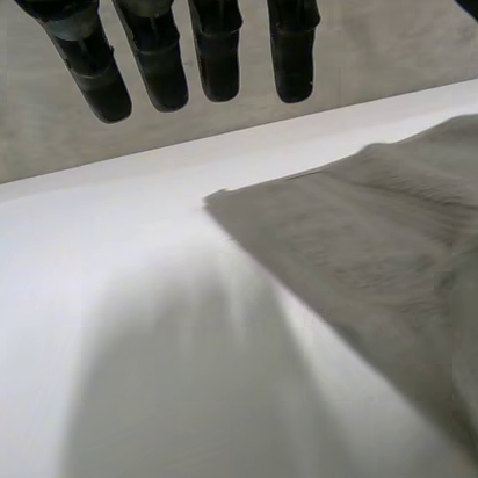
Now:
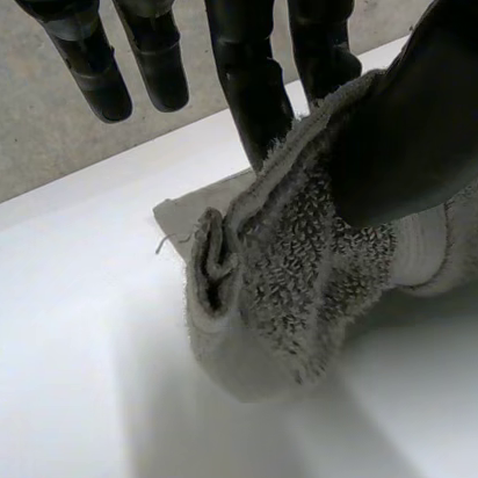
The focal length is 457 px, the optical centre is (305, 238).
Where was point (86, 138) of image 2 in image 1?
[142, 124]
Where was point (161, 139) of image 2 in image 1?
[222, 137]
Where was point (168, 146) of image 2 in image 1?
[227, 144]
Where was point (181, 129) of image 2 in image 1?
[244, 130]
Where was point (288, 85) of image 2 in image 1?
[363, 105]
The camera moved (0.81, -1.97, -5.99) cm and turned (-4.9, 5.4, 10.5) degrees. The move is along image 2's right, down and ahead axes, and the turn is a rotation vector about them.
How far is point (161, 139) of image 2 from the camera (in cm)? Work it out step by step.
Same point in image 1: (222, 137)
Lens distortion: small
Corrected for the turn = (222, 137) rotated by (4.9, -5.4, -10.5) degrees = (153, 114)
Parallax in y = 114 - 139 = -25 px
Pixels from centre = 114 - 238 = -124 px
Depth = (focal length * move down - pixels from centre * move ahead) / parallax = (457 * (-1.97) - (-124) * (-5.99)) / (-25) = (-900.29 - 742.76) / (-25) = -1643.05 / (-25) = 65.7 cm
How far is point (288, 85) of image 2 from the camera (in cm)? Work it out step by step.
Same point in image 1: (363, 105)
Lens distortion: small
Corrected for the turn = (363, 105) rotated by (4.9, -5.4, -10.5) degrees = (292, 58)
Parallax in y = 58 - 85 = -27 px
Pixels from centre = 58 - 238 = -180 px
Depth = (focal length * move down - pixels from centre * move ahead) / parallax = (457 * (-1.97) - (-180) * (-5.99)) / (-27) = (-900.29 - 1078.2) / (-27) = -1978.49 / (-27) = 73.3 cm
